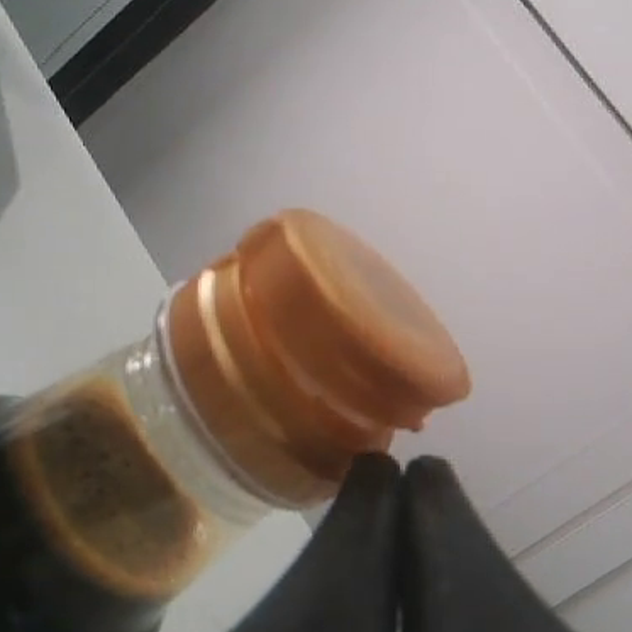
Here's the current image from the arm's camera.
Your fingertips get to the cap at pixel (309, 351) if you move the hand thirteen millimetres left, twenty-three millimetres up and nine millimetres forward.
